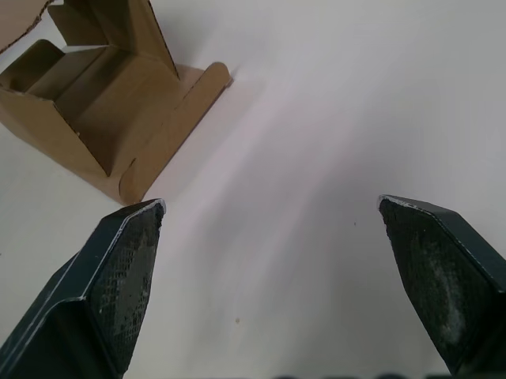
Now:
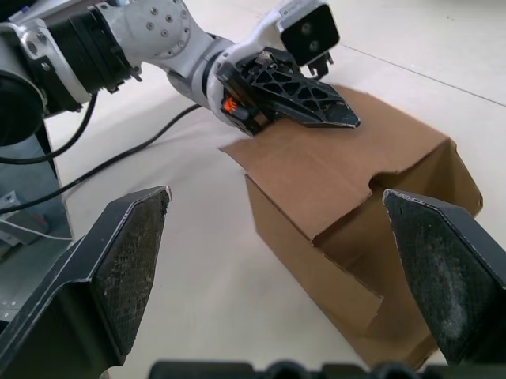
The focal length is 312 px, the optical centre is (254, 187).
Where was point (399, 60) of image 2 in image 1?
out of view
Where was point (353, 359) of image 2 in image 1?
[106, 201]
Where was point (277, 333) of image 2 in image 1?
[47, 206]
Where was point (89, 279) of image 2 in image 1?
on the gripper
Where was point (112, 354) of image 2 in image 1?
on the gripper
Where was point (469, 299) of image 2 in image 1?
on the gripper
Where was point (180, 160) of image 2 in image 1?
out of view
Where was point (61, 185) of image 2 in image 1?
out of view
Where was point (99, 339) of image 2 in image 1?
on the gripper
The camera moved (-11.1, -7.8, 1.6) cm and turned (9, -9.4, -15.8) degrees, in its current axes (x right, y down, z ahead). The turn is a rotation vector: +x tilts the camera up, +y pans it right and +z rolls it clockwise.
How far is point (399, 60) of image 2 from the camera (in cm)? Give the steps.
Same point in image 1: out of view, so can't triangulate
Depth by eye ≈ 33.7 cm
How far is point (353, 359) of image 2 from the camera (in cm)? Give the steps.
Same point in image 1: (106, 201)
Lens distortion: small
Without the rotation = (106, 201) rotated by (-9, 9.4, 15.8) degrees = (158, 216)
Disparity in x = 158 − 353 = -195 px
Pixels from centre = 158 − 254 = -96 px
Depth = (focal length × move right − pixels from centre × move ahead) / disparity = (312 × (-11.1) − (-96) × 1.6) / (-195) = (-3463.2 − (-153.6)) / (-195) = -3309.6 / (-195) = 17.0 cm
